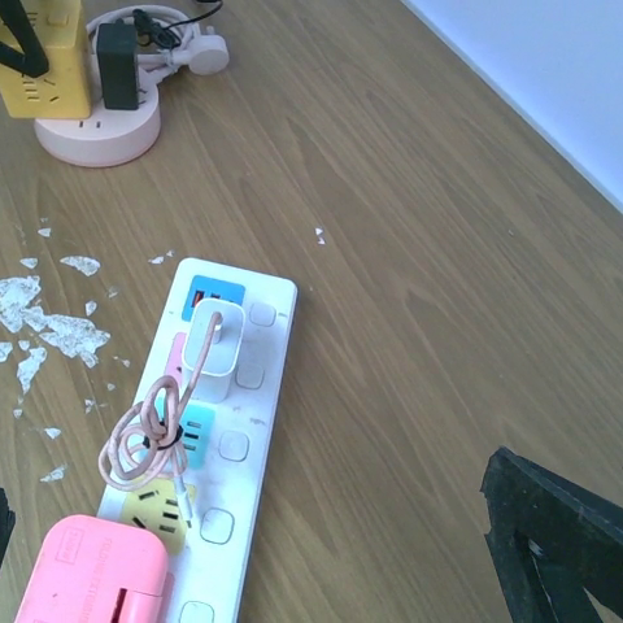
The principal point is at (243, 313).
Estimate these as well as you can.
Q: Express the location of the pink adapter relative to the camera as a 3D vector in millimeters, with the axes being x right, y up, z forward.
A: -64, -113, 222
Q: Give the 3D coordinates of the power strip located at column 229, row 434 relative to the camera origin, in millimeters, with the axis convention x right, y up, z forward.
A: -8, -65, 276
